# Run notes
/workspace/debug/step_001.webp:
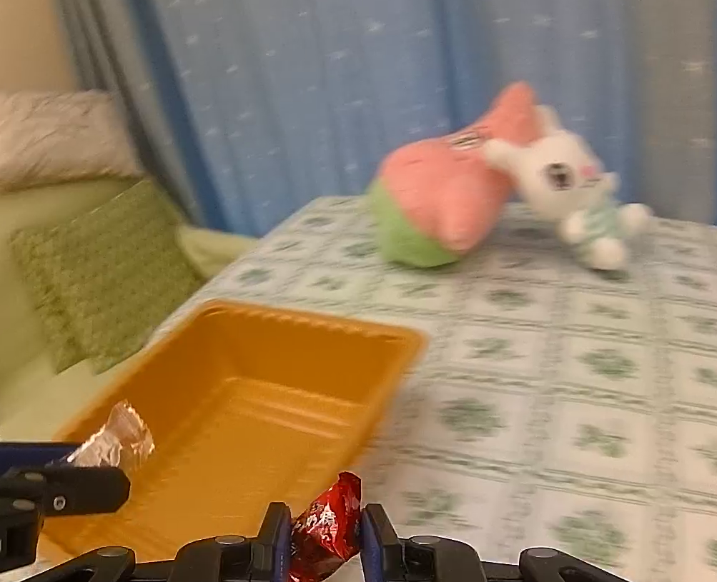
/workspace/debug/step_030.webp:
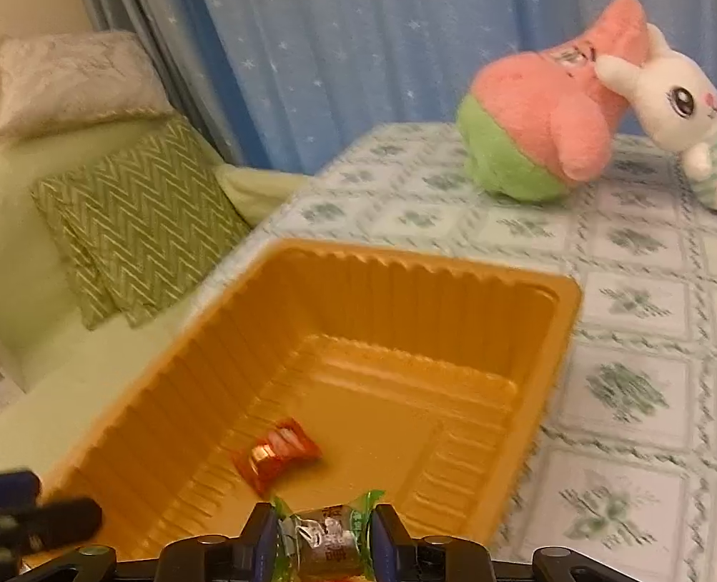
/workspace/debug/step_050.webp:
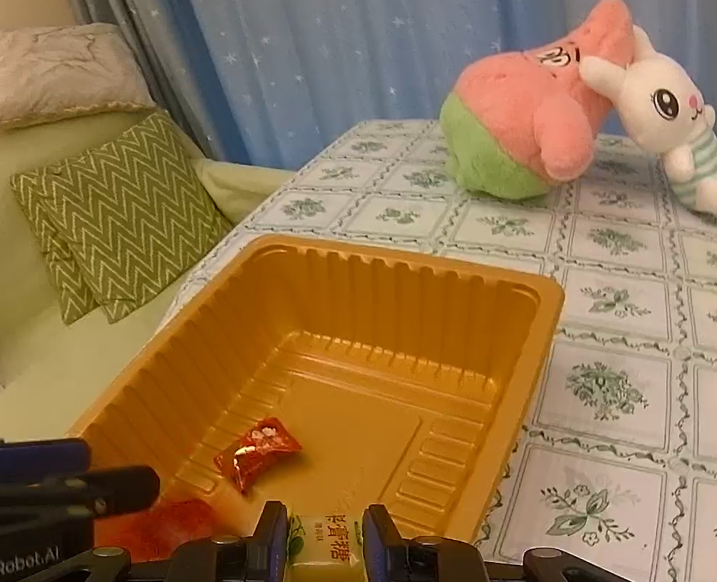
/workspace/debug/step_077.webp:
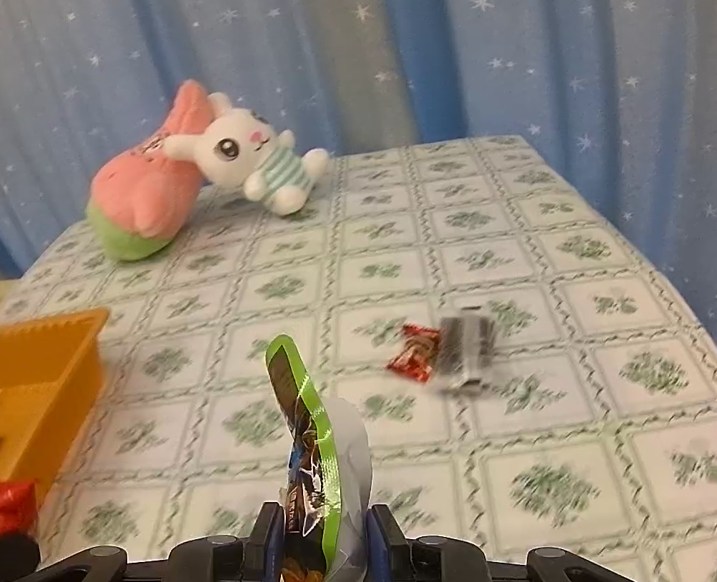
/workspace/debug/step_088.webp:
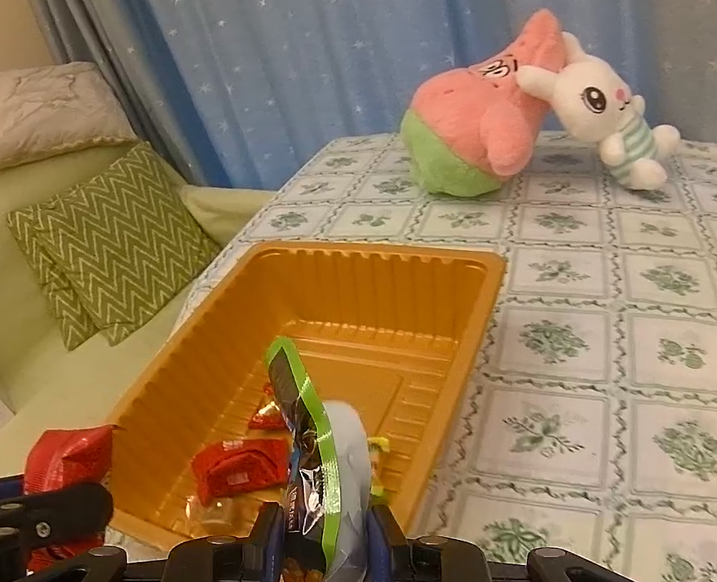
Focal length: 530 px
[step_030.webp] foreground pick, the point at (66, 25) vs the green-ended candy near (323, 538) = green-ended candy near (323, 538)
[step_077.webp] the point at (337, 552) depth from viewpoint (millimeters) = 112
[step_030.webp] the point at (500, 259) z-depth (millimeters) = 425
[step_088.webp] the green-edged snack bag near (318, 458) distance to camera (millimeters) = 132
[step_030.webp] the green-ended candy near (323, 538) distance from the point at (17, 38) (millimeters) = 1621
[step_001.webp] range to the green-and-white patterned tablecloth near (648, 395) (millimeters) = 379
